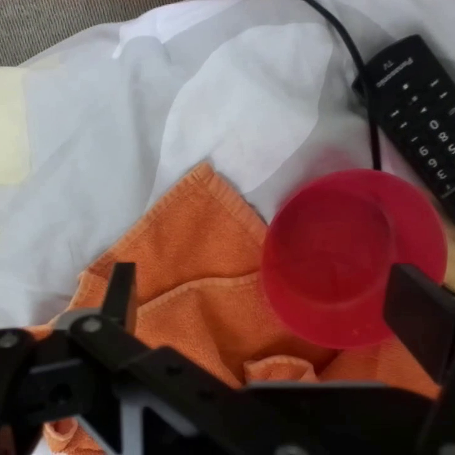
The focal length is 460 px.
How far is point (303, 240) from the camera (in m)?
0.34
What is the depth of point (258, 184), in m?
0.33
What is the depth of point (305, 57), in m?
0.31
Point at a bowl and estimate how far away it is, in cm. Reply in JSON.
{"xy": [354, 253], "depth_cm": 34.0}
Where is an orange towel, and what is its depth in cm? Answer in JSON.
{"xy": [210, 303], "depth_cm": 34.6}
